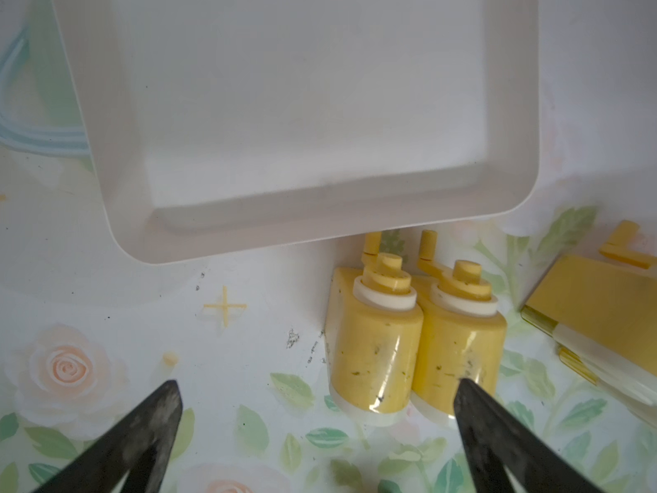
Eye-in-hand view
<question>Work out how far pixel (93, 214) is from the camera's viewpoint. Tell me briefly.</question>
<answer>The camera sees pixel (93, 214) at a depth of 204 mm.</answer>
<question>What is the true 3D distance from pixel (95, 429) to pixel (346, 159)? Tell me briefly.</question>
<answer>distance from pixel (95, 429) to pixel (346, 159) is roughly 298 mm</answer>
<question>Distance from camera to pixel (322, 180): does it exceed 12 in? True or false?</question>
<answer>False</answer>
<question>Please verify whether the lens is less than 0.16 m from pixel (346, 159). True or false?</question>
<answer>False</answer>
